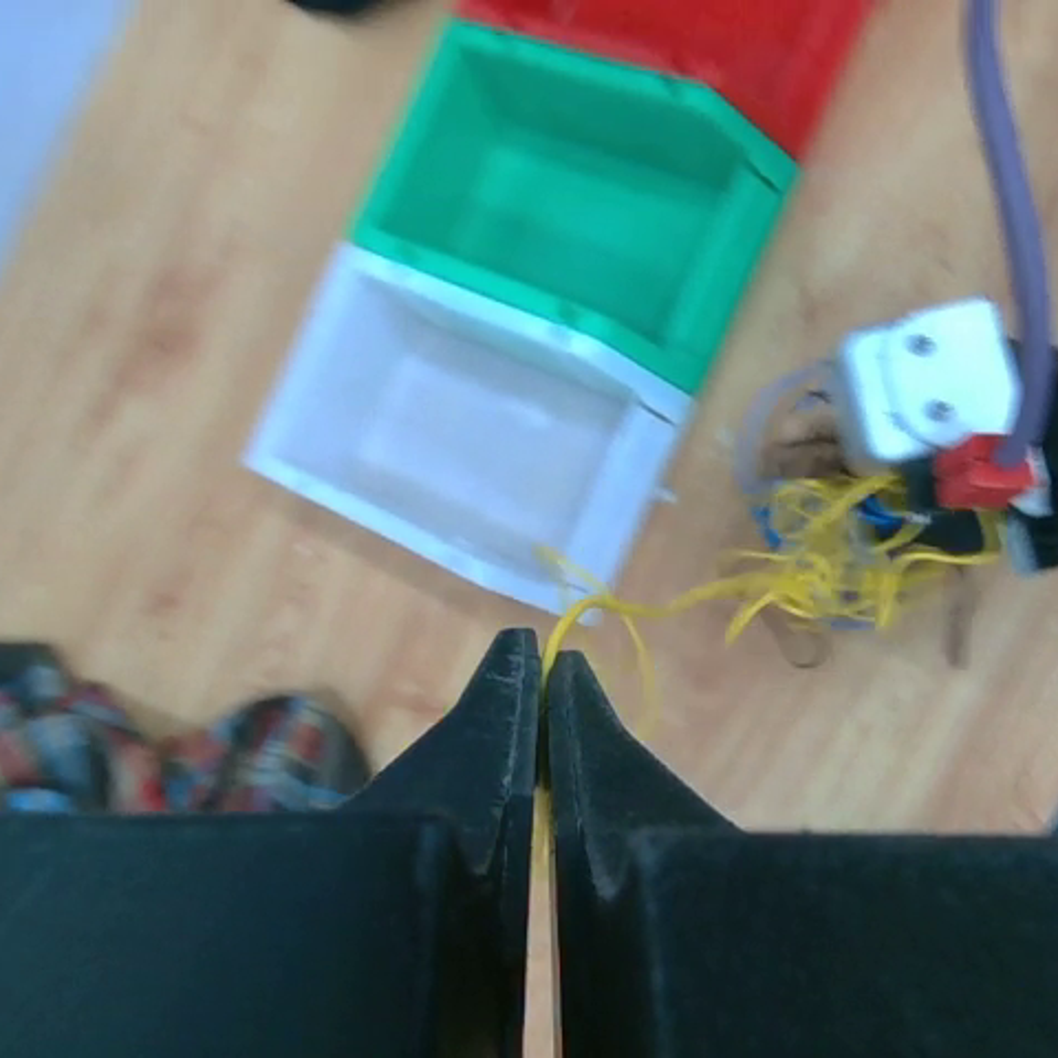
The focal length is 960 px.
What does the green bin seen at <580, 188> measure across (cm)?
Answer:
I'd say 11.9 cm.
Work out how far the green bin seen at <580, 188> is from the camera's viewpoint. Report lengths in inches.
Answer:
20.3 in.
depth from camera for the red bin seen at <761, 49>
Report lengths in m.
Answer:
Depth: 0.460 m.
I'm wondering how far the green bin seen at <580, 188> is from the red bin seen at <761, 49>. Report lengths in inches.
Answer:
~4.4 in
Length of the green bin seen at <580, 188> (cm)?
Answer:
Probably 18.2 cm.
